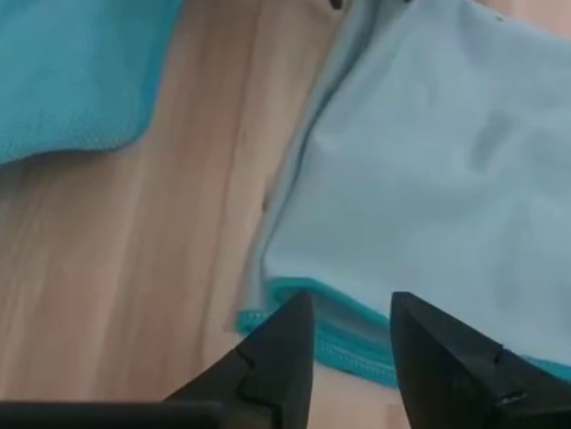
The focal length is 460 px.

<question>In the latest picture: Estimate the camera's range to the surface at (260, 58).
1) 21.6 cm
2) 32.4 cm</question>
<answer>1</answer>
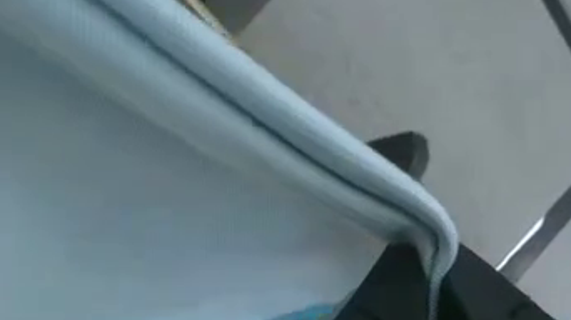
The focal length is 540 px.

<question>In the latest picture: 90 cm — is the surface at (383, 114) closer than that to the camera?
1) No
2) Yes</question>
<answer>1</answer>
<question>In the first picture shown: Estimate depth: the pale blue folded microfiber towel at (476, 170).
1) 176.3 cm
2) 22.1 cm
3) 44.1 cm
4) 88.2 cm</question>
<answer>2</answer>
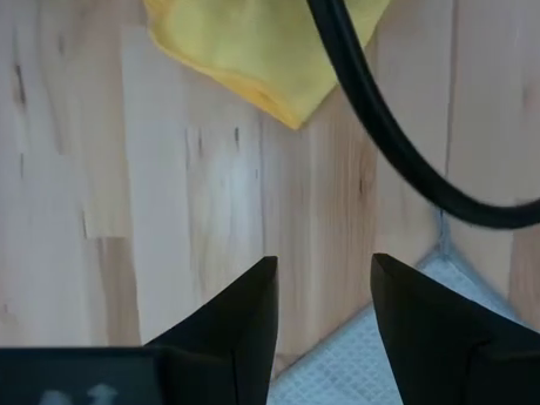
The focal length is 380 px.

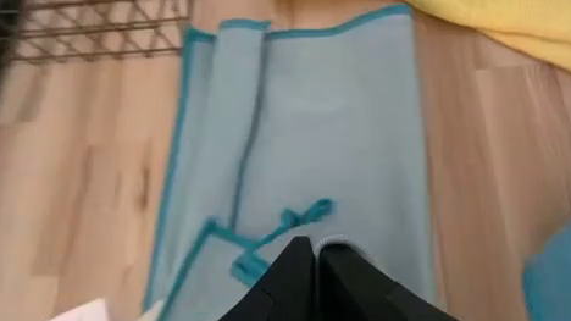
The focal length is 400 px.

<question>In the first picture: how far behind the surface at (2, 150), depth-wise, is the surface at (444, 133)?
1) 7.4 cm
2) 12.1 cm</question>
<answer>1</answer>
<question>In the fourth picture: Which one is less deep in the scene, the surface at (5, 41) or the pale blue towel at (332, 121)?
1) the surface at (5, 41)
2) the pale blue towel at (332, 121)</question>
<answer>2</answer>
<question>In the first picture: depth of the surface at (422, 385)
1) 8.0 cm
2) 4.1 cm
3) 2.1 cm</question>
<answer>1</answer>
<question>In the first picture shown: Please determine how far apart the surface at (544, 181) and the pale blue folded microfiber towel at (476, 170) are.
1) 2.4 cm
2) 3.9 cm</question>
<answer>2</answer>
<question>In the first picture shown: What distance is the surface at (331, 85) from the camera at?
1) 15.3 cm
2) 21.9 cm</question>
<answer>2</answer>
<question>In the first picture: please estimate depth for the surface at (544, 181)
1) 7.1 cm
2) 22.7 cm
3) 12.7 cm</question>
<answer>2</answer>
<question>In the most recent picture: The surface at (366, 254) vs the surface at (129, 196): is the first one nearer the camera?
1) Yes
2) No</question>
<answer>1</answer>
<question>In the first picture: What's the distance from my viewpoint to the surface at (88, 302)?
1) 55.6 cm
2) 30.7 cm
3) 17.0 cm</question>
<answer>3</answer>
